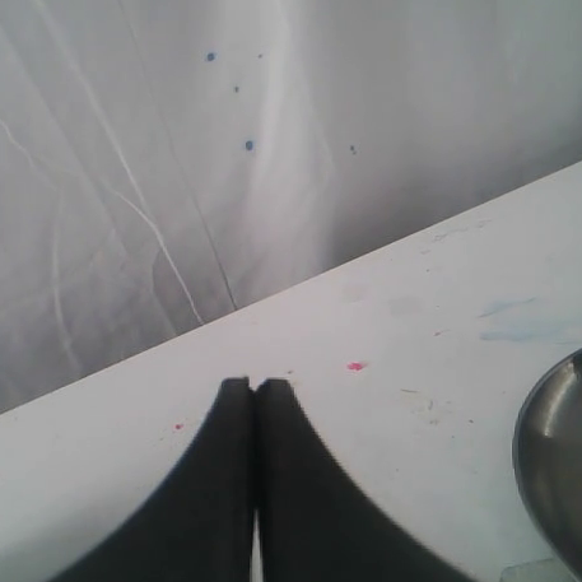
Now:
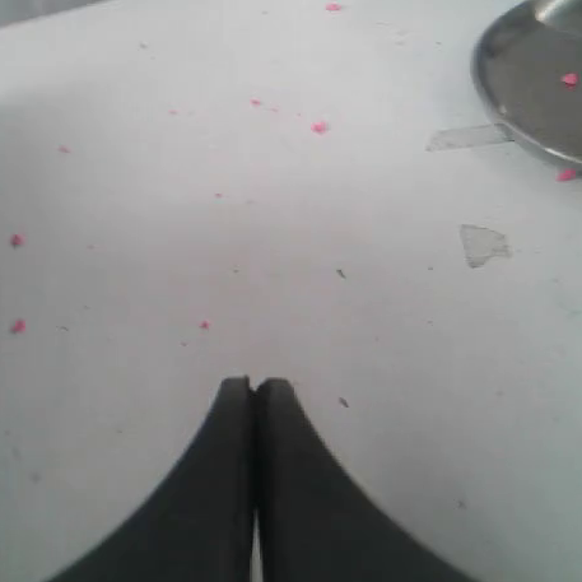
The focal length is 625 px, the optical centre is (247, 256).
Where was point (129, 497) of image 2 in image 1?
out of view
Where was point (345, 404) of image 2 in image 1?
out of view
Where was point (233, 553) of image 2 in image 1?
on the gripper
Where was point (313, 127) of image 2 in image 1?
hidden
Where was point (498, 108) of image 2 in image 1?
[560, 548]
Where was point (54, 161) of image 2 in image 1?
out of view
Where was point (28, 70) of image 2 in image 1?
[73, 468]
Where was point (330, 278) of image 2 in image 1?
out of view
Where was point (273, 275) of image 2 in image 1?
out of view
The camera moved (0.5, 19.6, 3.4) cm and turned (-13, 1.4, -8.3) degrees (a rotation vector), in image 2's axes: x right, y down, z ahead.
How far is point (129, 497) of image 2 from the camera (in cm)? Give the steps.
Same point in image 1: out of view, so can't triangulate
Depth ≈ 24.4 cm
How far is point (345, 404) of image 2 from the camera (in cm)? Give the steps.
Same point in image 1: out of view, so can't triangulate
Depth ≈ 26.1 cm
